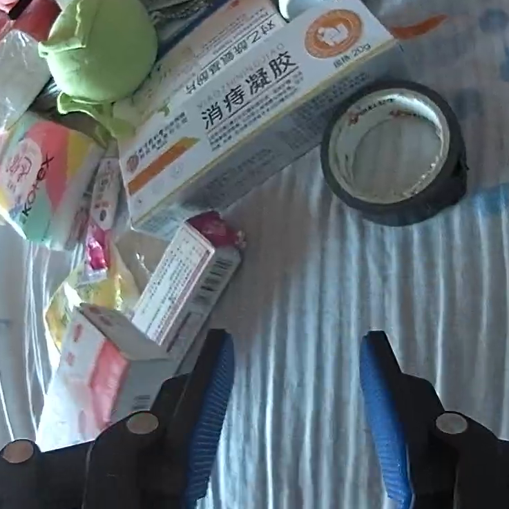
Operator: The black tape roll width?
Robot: 5.4 centimeters.
